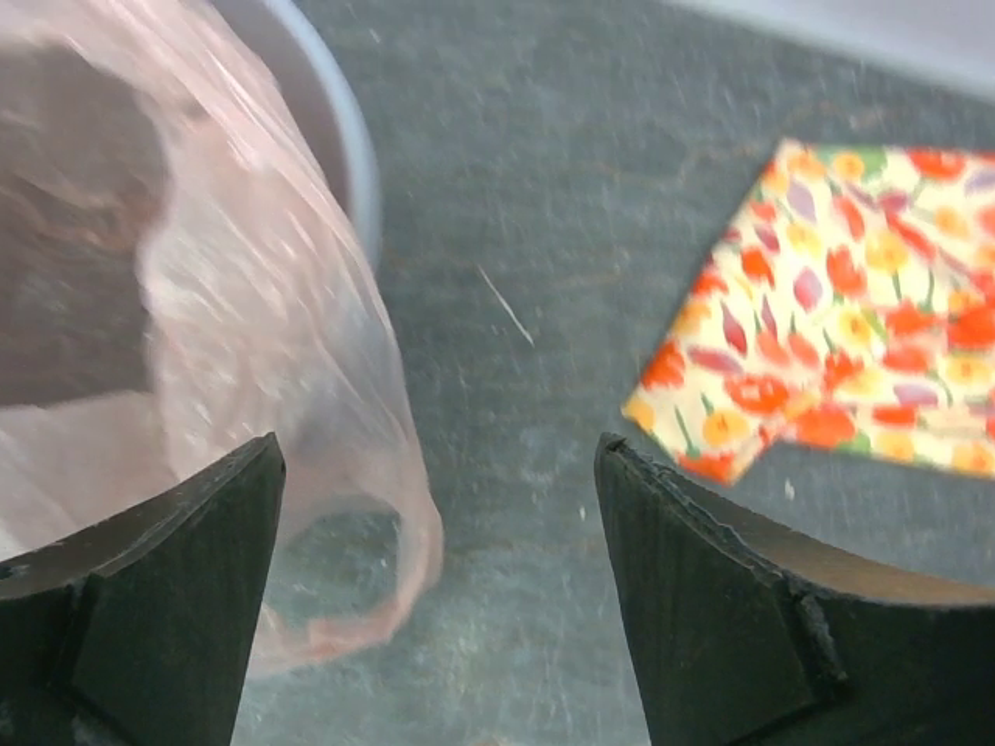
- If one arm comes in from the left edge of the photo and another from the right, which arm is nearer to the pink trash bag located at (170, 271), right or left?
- left
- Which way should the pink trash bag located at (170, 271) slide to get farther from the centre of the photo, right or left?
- left
